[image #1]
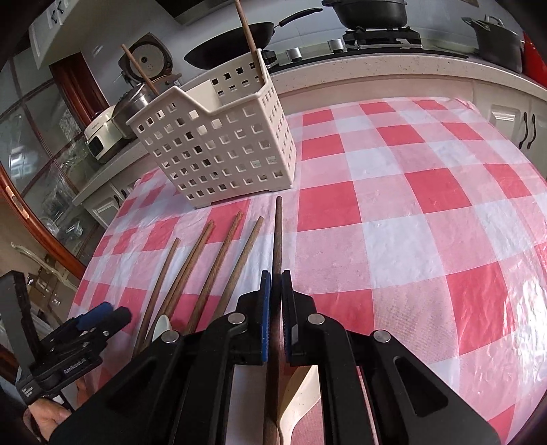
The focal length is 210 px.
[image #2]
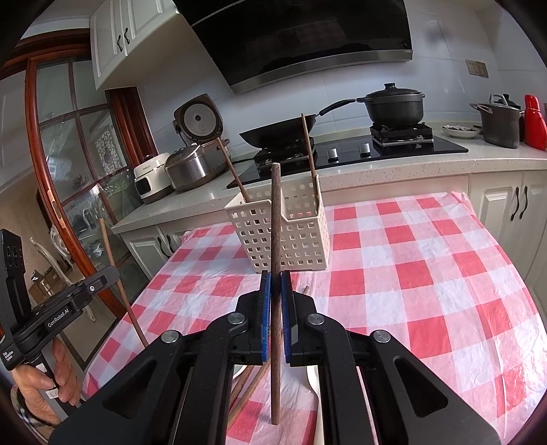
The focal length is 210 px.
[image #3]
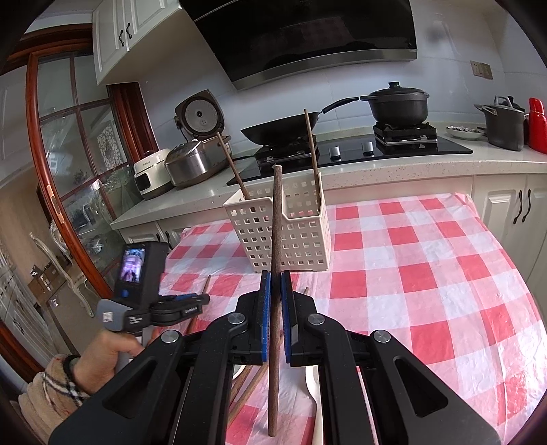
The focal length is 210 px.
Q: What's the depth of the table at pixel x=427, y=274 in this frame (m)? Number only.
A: 0.257
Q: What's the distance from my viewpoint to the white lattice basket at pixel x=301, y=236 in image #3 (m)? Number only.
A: 0.317
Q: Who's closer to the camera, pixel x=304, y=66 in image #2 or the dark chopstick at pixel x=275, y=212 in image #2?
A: dark chopstick at pixel x=275, y=212 in image #2
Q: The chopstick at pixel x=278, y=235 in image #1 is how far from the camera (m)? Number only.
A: 0.177
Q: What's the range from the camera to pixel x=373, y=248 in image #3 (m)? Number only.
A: 0.352
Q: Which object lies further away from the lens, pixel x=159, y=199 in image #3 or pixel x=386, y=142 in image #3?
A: pixel x=159, y=199 in image #3
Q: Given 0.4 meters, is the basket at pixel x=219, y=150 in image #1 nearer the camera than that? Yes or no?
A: Yes
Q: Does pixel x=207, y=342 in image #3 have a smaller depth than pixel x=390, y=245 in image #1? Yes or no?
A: Yes
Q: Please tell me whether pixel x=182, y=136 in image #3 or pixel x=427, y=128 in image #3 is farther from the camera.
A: pixel x=182, y=136 in image #3
